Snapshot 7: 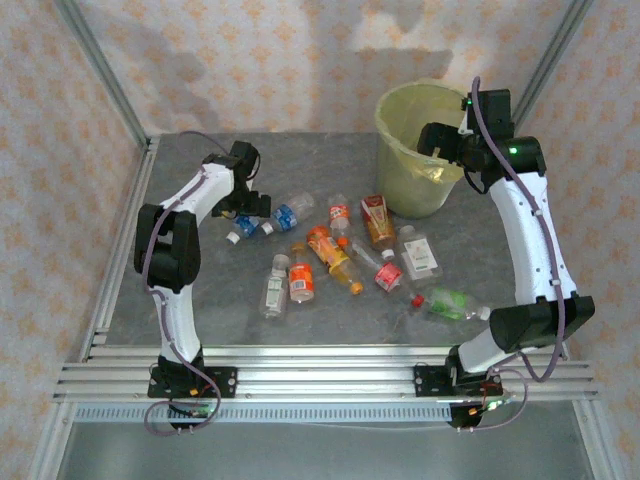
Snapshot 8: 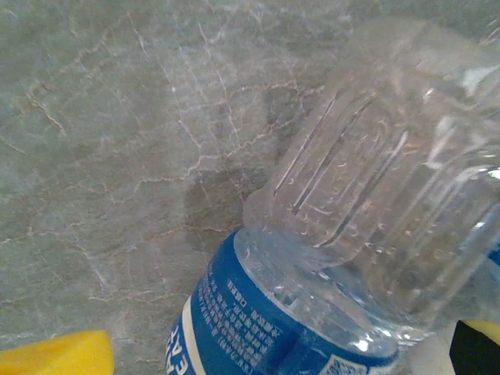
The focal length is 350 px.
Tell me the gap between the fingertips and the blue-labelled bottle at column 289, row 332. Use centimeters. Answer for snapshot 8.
around 1.2 cm
